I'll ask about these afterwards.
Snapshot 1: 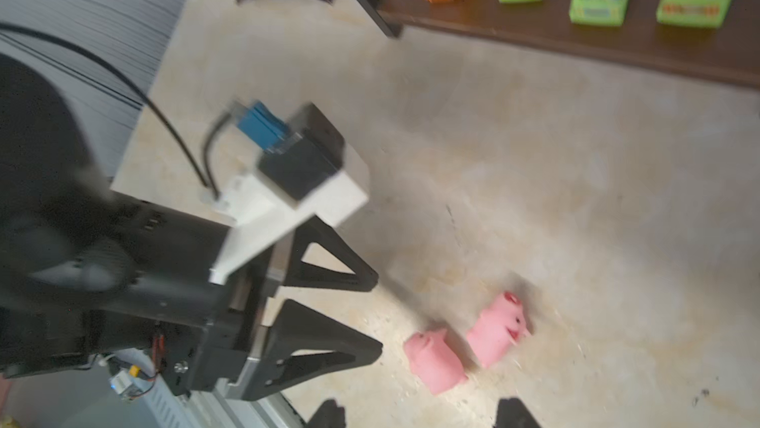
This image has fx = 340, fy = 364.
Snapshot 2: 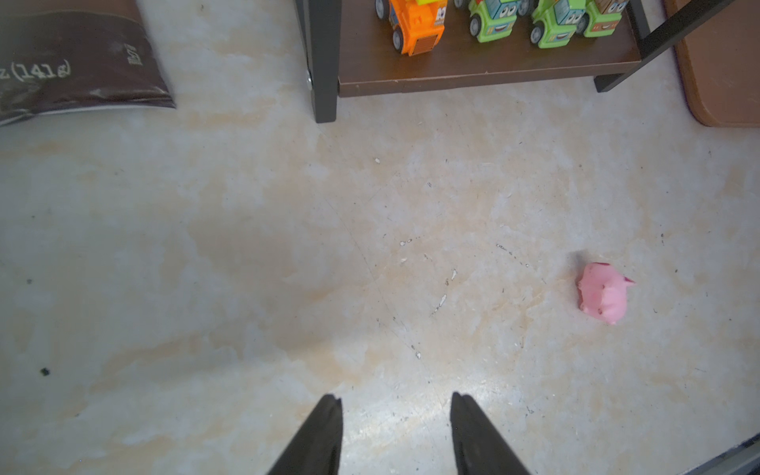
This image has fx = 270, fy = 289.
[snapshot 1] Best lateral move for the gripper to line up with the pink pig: right.
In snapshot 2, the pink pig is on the right.
